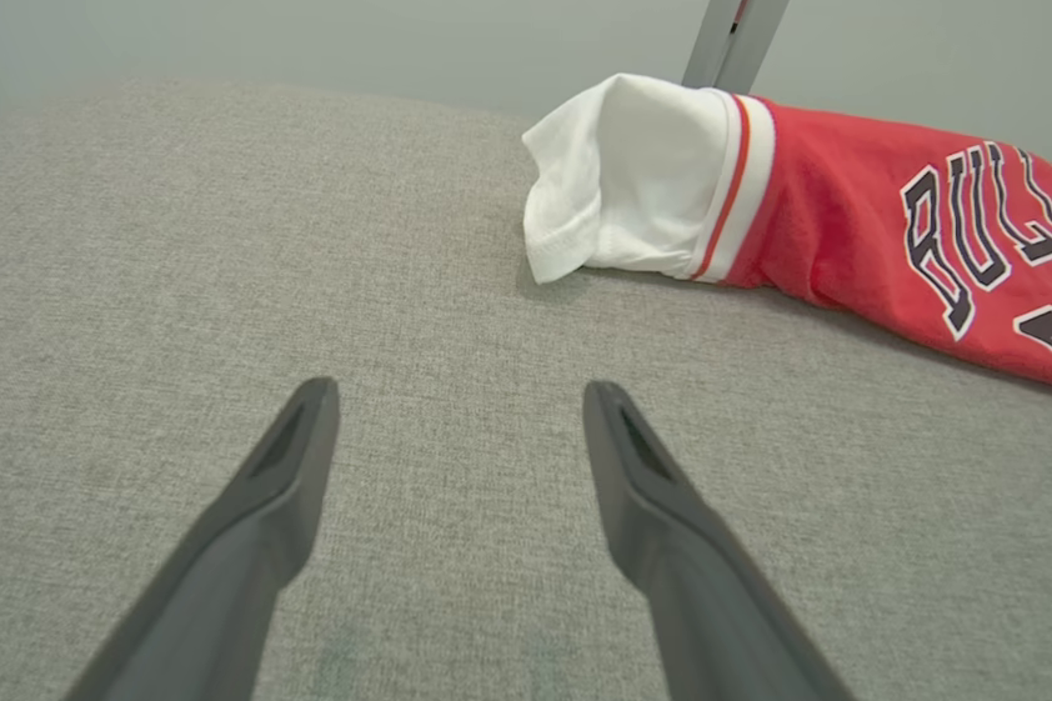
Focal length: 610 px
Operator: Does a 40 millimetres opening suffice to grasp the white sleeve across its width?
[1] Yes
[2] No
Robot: [2]
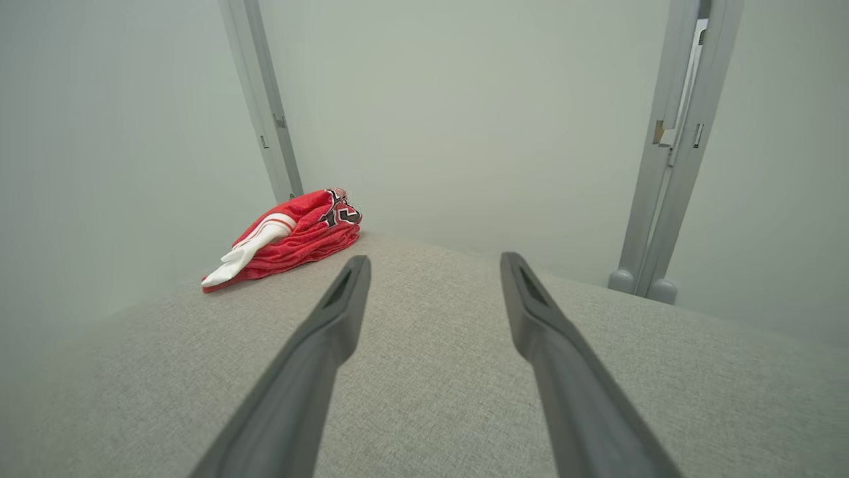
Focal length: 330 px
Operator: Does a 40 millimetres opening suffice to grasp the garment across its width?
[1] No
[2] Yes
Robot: [1]
